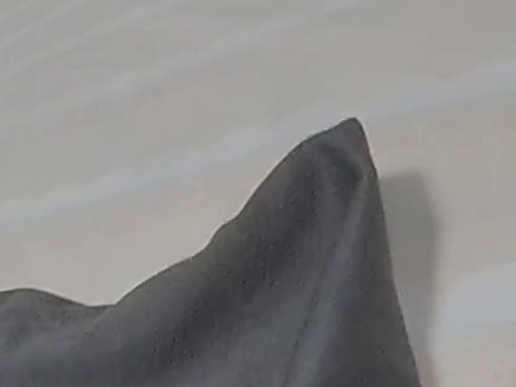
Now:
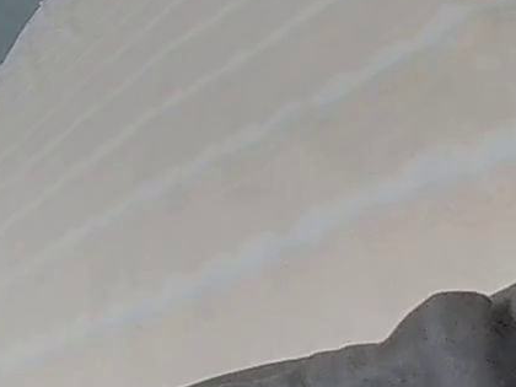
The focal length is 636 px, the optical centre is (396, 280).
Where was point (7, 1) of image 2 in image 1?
out of view
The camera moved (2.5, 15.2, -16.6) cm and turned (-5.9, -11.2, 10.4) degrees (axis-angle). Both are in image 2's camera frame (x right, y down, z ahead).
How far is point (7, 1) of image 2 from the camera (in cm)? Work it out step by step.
In image 1: out of view, so can't triangulate
Estimated depth ≈ 179.3 cm
